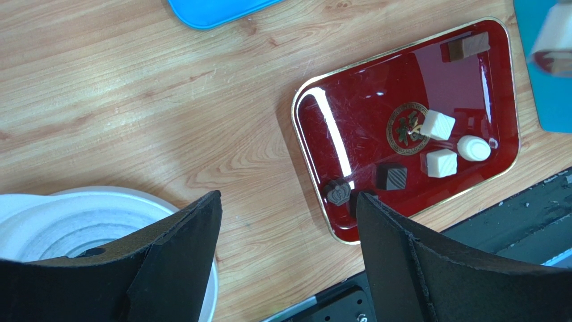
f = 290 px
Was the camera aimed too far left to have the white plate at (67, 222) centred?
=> no
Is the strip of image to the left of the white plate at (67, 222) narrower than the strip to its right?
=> yes
